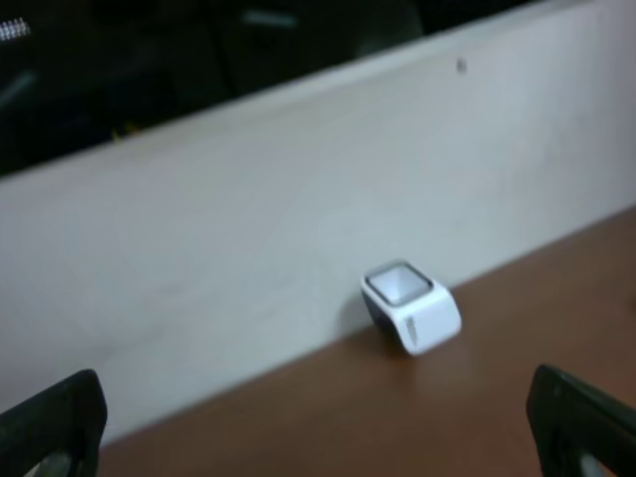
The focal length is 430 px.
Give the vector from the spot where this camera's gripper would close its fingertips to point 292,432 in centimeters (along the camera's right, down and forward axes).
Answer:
(-3.0, 19.1, 40.1)

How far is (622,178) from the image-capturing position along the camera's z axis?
2.563ft

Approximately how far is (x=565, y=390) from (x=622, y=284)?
1.921 feet

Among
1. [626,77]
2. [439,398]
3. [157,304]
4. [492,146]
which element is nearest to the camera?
[439,398]

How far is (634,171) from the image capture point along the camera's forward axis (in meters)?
0.786

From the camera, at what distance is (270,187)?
63.2 centimetres

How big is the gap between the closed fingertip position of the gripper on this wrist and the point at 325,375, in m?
0.518

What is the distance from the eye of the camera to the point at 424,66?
66.7cm

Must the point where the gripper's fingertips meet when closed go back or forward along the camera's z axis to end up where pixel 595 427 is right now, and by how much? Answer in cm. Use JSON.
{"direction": "back", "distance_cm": 2.1}

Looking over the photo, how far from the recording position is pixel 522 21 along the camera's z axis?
700 mm

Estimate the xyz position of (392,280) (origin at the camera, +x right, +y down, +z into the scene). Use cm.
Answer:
(10.7, 6.0, 61.5)

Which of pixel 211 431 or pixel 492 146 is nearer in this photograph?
pixel 211 431

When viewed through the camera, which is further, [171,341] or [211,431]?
[171,341]

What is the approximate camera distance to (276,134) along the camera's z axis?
0.625m

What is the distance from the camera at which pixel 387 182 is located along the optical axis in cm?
67.4

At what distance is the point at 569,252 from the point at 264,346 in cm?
51.2

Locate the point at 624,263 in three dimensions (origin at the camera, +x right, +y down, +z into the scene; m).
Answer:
(0.435, 0.035, 0.603)

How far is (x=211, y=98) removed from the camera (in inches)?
24.92

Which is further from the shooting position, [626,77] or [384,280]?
[626,77]

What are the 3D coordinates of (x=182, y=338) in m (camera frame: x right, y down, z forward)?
(-0.198, 0.146, 0.625)

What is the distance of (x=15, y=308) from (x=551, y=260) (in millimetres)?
793

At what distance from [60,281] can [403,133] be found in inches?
21.19

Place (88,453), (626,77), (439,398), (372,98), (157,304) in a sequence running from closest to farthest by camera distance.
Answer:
(88,453), (439,398), (157,304), (372,98), (626,77)

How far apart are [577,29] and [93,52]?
0.771 m

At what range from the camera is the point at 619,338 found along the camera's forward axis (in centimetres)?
45.7

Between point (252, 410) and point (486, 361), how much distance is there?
30.4 centimetres

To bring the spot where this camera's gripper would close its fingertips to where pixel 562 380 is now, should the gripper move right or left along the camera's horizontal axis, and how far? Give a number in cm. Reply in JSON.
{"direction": "right", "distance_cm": 5.0}
